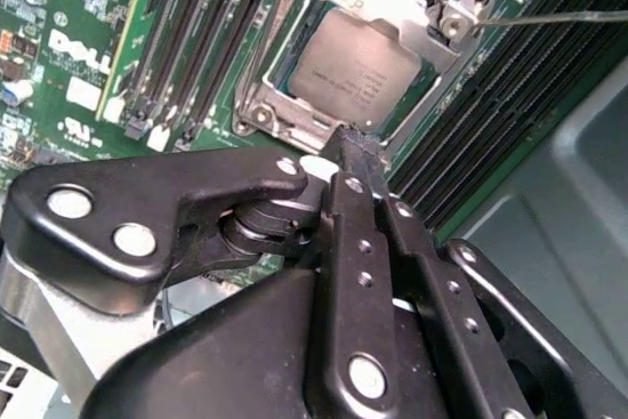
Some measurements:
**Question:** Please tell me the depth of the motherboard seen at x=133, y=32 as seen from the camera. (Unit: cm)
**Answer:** 15.3 cm

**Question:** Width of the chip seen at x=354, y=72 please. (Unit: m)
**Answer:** 0.043 m

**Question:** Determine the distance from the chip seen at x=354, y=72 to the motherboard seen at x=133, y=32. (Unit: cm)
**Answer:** 8.2 cm

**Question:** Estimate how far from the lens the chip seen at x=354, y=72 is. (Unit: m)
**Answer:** 0.178 m

